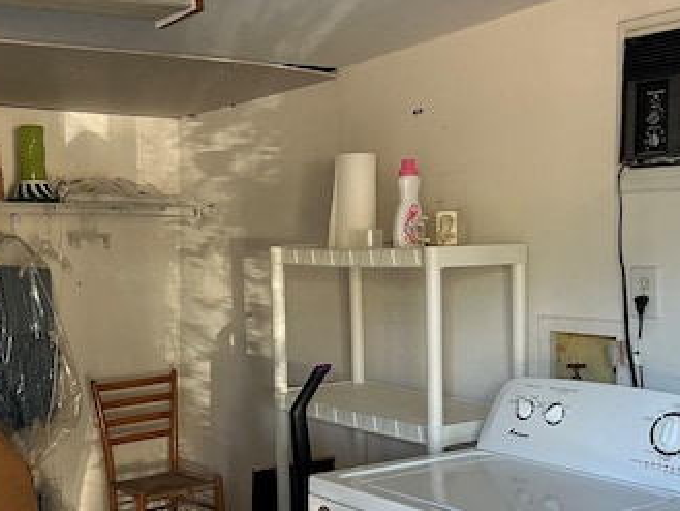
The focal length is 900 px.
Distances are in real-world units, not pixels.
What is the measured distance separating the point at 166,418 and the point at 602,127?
2.47 m

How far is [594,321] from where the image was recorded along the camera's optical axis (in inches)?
87.8

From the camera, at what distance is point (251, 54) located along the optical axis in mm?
2827

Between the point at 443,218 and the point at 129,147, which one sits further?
the point at 129,147

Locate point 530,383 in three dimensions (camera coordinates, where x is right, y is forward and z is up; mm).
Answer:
(460, 2208, -312)

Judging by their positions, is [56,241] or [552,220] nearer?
[552,220]

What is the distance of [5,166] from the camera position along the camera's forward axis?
362 cm

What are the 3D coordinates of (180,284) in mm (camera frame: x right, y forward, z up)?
(-721, 4053, -132)

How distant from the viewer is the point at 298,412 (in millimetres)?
2432

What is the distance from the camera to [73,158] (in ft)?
12.4

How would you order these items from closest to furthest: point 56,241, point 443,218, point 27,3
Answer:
point 27,3 → point 443,218 → point 56,241

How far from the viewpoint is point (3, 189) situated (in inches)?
135

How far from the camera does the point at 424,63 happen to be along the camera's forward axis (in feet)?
8.97

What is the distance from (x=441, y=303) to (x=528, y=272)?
0.24m

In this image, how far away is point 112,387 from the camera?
12.4ft

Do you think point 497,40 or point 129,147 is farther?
point 129,147

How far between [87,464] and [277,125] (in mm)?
1664

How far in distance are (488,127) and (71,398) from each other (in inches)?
80.3

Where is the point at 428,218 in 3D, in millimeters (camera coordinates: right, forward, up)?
(260, 2680, 109)

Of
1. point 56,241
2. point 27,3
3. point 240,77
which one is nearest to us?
point 27,3

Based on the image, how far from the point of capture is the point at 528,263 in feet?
7.88

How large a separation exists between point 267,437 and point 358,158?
1.40 m

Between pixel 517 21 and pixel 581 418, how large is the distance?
1062 millimetres
